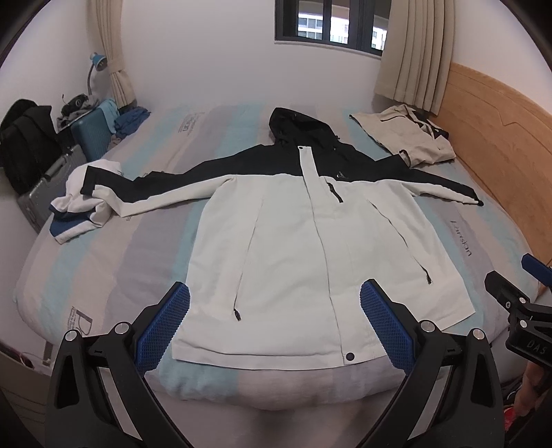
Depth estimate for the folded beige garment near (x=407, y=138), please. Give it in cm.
85.2 centimetres
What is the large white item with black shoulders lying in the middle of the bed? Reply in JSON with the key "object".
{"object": "hooded jacket"}
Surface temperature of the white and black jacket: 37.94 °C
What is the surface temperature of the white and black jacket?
37.94 °C
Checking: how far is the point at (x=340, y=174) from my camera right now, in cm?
65.3 centimetres
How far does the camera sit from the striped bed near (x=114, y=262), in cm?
39.3 centimetres
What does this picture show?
It shows a black and white hooded jacket laid out on a striped bed in a room with beige curtains, with black and blue gripper parts in the foreground.
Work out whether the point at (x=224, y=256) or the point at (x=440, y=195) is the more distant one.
the point at (x=440, y=195)
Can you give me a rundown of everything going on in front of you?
A white jacket with a black upper part and hood is spread out flat on a bed with pale striped bedding, its sleeves stretched to either side. A folded beige garment lies near the wooden panel on the right, and more clothing is piled on the left. Behind the bed are a white wall, a window and beige curtains, and black and blue gripper parts show at the bottom and right edges.
